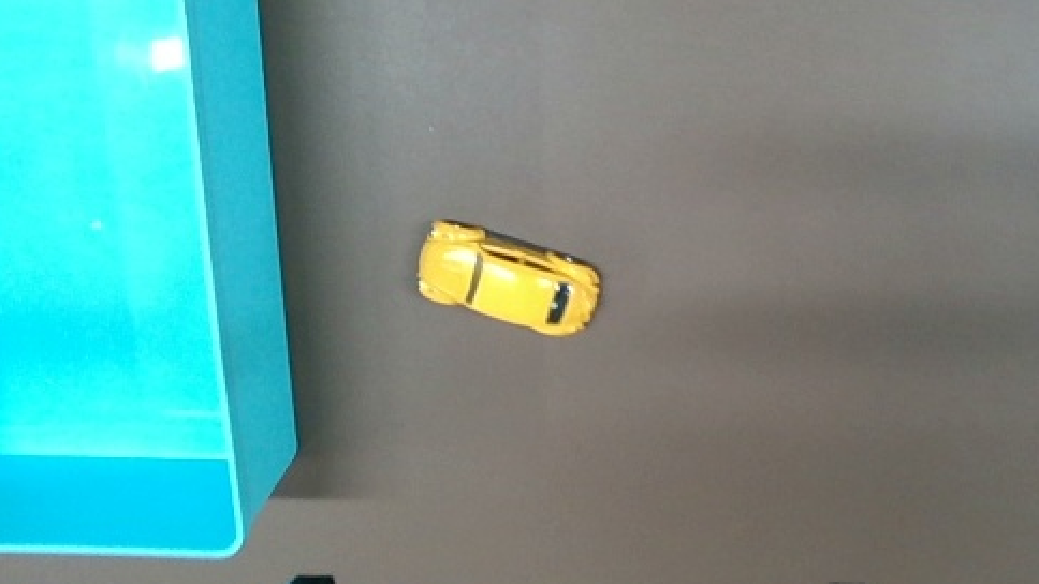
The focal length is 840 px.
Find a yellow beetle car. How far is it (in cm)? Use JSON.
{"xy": [511, 280], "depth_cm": 47.1}
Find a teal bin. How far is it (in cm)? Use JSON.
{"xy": [121, 415], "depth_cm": 52.6}
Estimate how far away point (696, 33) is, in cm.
46.8
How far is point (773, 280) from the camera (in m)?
0.504
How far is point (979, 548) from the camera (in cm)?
55.2
